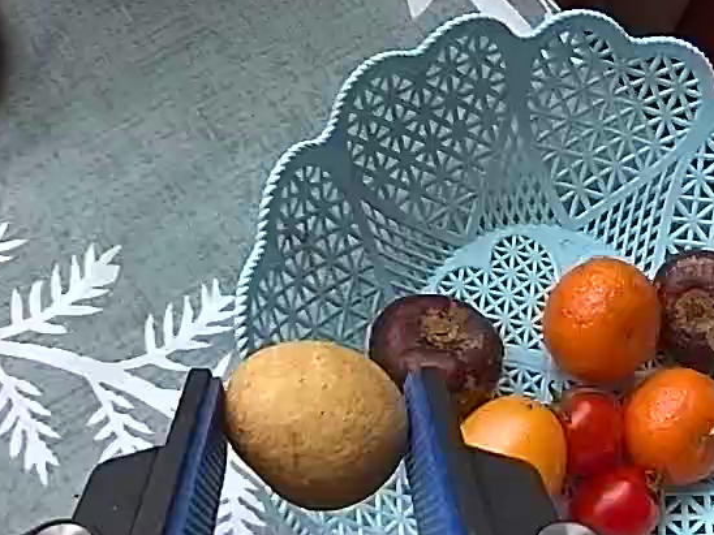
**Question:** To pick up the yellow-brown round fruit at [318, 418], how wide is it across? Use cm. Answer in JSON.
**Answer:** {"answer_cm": 2.7}

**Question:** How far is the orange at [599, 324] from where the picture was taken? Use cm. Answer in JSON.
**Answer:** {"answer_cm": 23.2}

